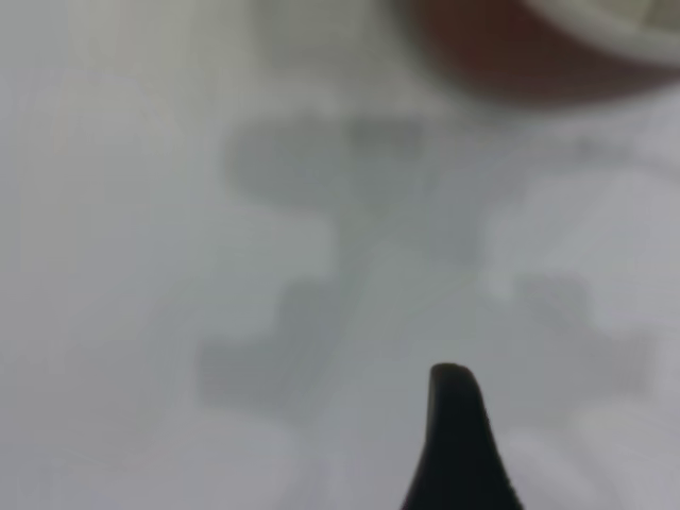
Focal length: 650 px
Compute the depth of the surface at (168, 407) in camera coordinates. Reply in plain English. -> It's roughly 0.238 m from the lens.
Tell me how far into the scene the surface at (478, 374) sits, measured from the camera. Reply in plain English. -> Approximately 0.235 m.
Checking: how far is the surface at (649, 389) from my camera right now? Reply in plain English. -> 0.235 m or so.
